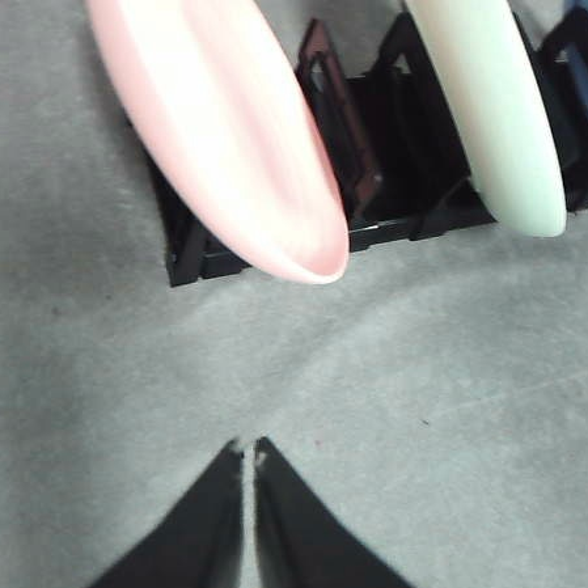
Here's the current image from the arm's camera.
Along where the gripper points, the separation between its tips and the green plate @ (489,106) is 16 centimeters.
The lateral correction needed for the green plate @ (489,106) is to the right.
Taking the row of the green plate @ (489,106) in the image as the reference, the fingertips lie below it.
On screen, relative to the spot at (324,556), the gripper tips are higher.
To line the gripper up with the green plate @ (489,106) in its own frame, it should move 10 centimeters to the right and 7 centimeters up.
